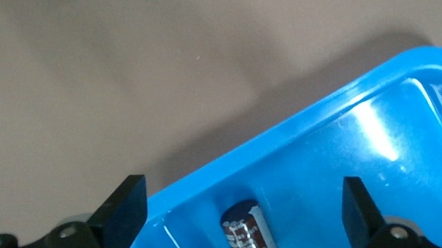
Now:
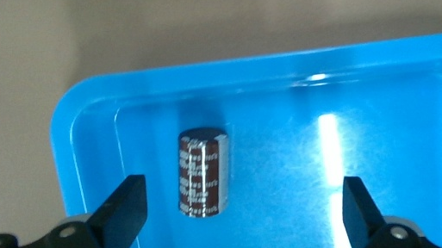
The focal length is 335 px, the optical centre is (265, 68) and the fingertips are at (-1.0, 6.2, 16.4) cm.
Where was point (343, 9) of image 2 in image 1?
[309, 62]
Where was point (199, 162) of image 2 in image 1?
[245, 238]
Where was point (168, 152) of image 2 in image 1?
[218, 238]
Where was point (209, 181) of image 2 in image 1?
out of view
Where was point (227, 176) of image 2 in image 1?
[272, 238]
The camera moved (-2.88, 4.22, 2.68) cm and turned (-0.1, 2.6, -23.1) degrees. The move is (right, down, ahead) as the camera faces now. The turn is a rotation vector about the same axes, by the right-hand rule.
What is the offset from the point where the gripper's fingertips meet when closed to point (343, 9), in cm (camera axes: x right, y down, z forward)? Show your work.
In image 1: (309, 62)
Lens distortion: small
Corrected for the turn = (309, 62) rotated by (0.1, -2.6, 23.1) degrees = (293, 76)
Parallax in y = 76 - 9 = 67 px
Pixels from centre = 76 - 68 = 8 px
Depth = (focal length * move down - pixels from centre * move ahead) / parallax = (335 * 4.22 - 8 * 2.68) / 67 = (1413.7 - 21.44) / 67 = 1392.26 / 67 = 20.8 cm
Right of the camera = (x - centre x) * depth / focal length = (343 - 265) * 20.8 / 335 = 4.8 cm
Down from the camera = (y - centre y) * depth / focal length = (9 - 68) * 20.8 / 335 = -3.7 cm
Offset = (right, down, depth) - fingertips = (4.8, -3.7, 20.8) - (-1.0, 6.2, 16.4) = (5.8, -9.9, 4.4) cm
Would the fingertips close on that exact spot? no
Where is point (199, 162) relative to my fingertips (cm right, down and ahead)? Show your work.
In image 1: (245, 238)
Lens distortion: small
Corrected for the turn = (245, 238) rotated by (0.1, -2.6, 23.1) degrees = (165, 214)
Parallax in y = 214 - 162 = 52 px
Pixels from centre = 214 - 68 = 146 px
Depth = (focal length * move down - pixels from centre * move ahead) / parallax = (335 * 4.22 - 146 * 2.68) / 52 = (1413.7 - 391.28) / 52 = 1022.42 / 52 = 19.7 cm
Right of the camera = (x - centre x) * depth / focal length = (199 - 265) * 19.7 / 335 = -3.9 cm
Down from the camera = (y - centre y) * depth / focal length = (162 - 68) * 19.7 / 335 = 5.5 cm
Offset = (right, down, depth) - fingertips = (-3.9, 5.5, 19.7) - (-1.0, 6.2, 16.4) = (-2.9, -0.7, 3.3) cm
Would the fingertips close on that exact spot? no
